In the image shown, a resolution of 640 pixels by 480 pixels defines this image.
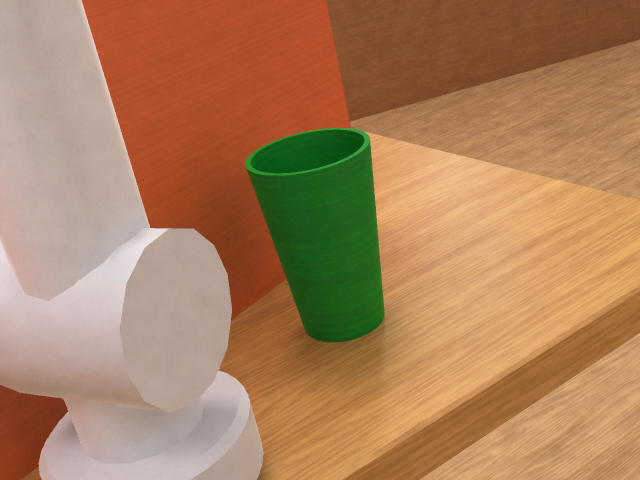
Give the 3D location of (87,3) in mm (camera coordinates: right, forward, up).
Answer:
(-115, 415, 116)

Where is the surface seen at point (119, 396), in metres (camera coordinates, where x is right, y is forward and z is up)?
(-0.077, 0.322, -0.060)

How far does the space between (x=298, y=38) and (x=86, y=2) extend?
0.16 metres

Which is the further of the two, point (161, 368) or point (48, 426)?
point (48, 426)

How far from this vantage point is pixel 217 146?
494 millimetres

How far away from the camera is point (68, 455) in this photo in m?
0.37

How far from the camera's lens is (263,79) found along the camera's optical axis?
0.52m

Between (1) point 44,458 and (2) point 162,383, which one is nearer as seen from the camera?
(2) point 162,383

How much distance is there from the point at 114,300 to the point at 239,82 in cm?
22.8

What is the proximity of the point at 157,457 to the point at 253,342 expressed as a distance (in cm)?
14.5

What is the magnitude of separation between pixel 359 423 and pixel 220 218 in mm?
162

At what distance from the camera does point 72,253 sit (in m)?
0.31

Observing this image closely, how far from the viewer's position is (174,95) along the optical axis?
1.524ft

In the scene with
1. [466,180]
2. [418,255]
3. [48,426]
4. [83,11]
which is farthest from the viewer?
[466,180]

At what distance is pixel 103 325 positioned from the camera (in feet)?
1.01

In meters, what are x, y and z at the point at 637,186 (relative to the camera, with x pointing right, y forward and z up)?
(0.855, 2.269, 0.144)

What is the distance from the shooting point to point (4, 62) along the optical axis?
0.28m

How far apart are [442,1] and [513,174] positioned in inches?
109.02

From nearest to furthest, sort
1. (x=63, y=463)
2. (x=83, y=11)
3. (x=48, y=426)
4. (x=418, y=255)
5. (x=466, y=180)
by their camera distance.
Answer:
(x=83, y=11)
(x=63, y=463)
(x=48, y=426)
(x=418, y=255)
(x=466, y=180)

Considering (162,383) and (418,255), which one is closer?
(162,383)

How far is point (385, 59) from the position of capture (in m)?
3.27

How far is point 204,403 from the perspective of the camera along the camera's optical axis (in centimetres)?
38.2
